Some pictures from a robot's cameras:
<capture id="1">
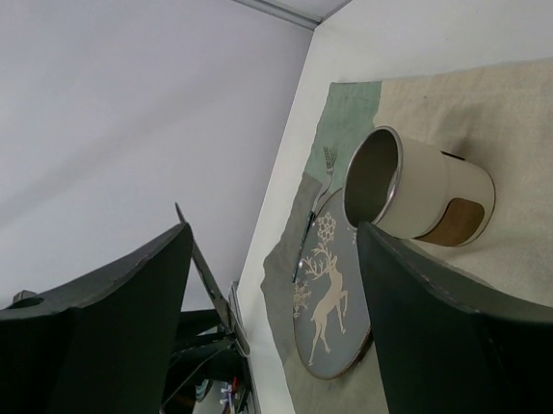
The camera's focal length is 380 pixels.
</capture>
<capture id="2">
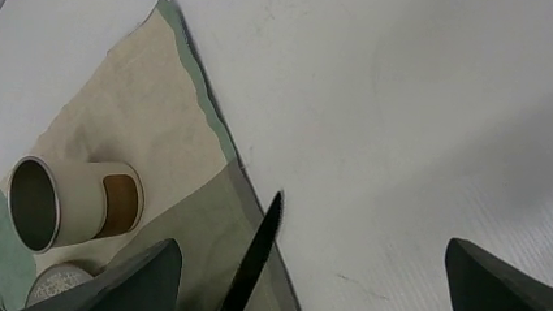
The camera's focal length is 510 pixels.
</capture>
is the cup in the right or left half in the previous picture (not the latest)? right
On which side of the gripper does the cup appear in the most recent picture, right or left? left
